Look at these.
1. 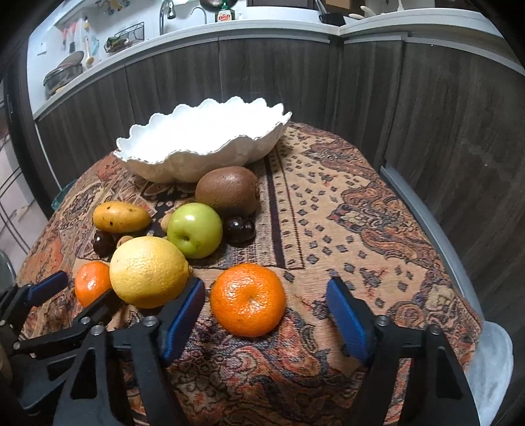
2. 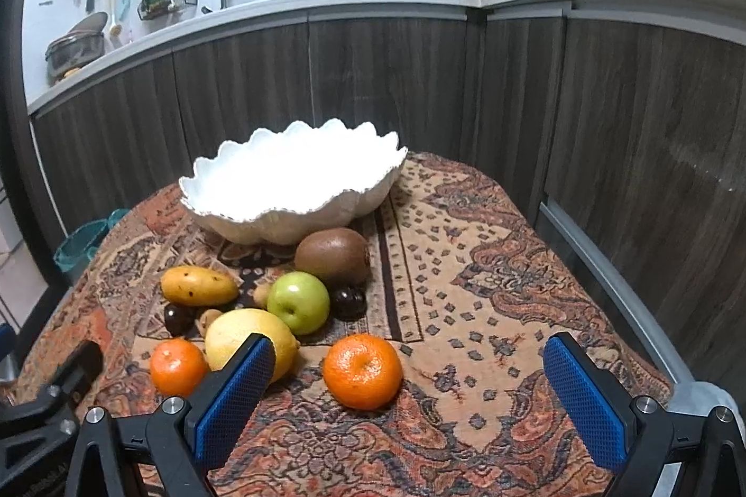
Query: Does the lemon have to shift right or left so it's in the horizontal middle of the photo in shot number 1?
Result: Right
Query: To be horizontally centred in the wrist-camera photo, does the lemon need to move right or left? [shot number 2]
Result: Right
